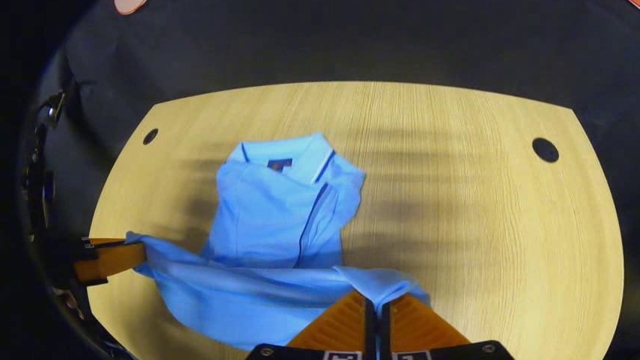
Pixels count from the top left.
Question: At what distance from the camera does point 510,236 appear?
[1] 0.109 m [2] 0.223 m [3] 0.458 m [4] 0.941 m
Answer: 2

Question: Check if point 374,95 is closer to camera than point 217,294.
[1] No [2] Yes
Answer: 1

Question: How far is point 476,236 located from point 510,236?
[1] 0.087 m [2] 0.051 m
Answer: 2

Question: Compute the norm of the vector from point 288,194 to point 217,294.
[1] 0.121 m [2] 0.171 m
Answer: 2

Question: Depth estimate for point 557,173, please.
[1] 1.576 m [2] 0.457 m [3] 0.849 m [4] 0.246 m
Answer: 4

